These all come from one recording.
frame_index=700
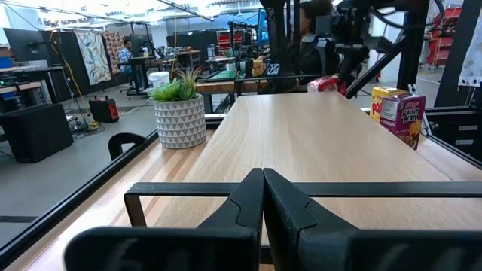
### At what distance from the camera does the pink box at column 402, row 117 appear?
The z-distance from the camera to the pink box at column 402, row 117 is 0.50 meters.

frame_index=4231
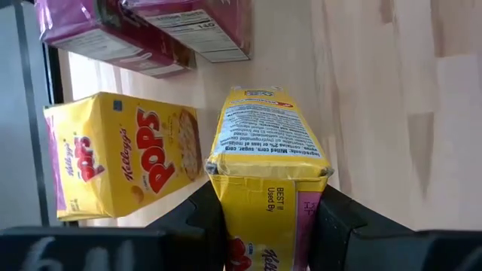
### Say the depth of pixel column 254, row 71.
The distance from the camera to pixel column 254, row 71 is 0.23 meters.

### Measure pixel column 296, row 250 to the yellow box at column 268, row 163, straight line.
Taking depth into account, pixel column 296, row 250 and the yellow box at column 268, row 163 are 0.03 meters apart.

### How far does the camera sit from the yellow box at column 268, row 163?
The z-distance from the camera to the yellow box at column 268, row 163 is 0.07 meters.

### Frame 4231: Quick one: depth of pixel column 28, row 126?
The depth of pixel column 28, row 126 is 1.68 meters.

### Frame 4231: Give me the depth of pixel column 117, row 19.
The camera sees pixel column 117, row 19 at a depth of 0.14 meters.

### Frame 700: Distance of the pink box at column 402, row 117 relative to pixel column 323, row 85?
The segment joining pixel column 323, row 85 and the pink box at column 402, row 117 has a length of 0.17 meters.

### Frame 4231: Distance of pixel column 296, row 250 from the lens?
Pixel column 296, row 250 has a depth from the camera of 0.08 meters.

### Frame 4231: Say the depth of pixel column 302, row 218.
As far as I can tell, pixel column 302, row 218 is 0.07 meters from the camera.

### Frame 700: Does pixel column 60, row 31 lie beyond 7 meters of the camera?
Nope.

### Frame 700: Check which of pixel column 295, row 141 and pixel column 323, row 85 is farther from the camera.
Comparing how far pixel column 295, row 141 and pixel column 323, row 85 are from the camera, the farther is pixel column 323, row 85.

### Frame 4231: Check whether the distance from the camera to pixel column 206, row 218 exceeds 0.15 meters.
Nope.

